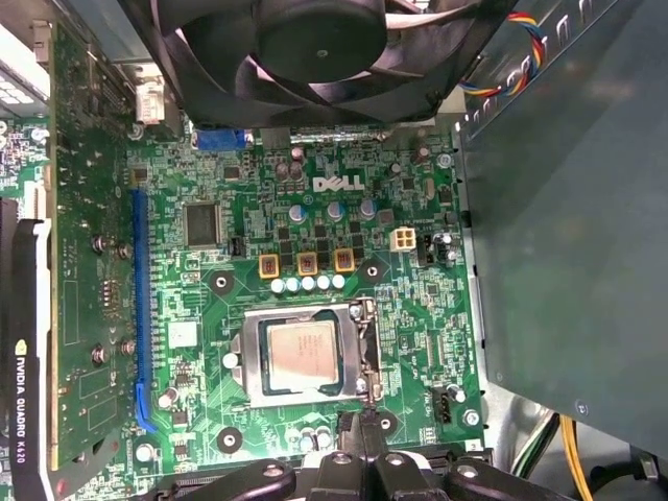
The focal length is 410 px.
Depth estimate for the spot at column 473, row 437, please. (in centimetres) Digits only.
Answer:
20.5
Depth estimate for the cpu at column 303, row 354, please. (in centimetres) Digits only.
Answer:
19.6
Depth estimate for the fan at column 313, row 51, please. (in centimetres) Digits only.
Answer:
11.6
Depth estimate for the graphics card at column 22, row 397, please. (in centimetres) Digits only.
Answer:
12.5
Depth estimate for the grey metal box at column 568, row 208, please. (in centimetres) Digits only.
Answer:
14.5
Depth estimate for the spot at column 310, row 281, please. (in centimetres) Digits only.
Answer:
19.9
